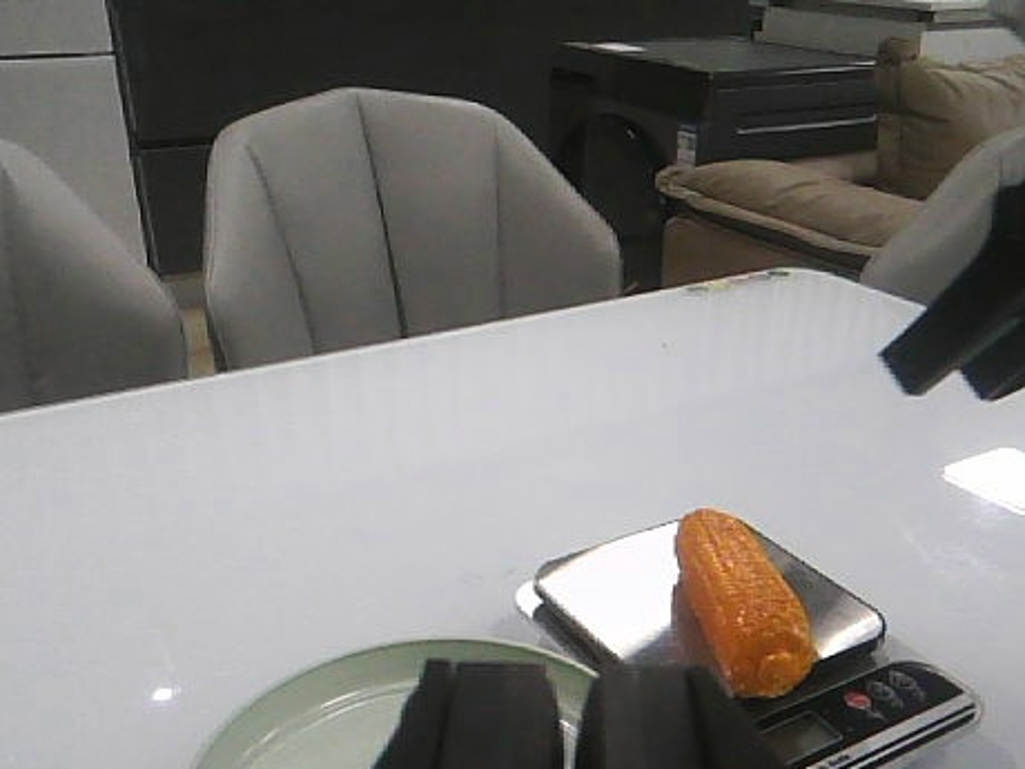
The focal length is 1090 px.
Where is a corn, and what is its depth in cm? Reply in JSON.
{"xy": [752, 614], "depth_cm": 47.1}
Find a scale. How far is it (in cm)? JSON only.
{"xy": [865, 714], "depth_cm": 49.5}
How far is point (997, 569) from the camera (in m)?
0.650
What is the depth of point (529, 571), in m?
0.641
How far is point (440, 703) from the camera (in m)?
0.103
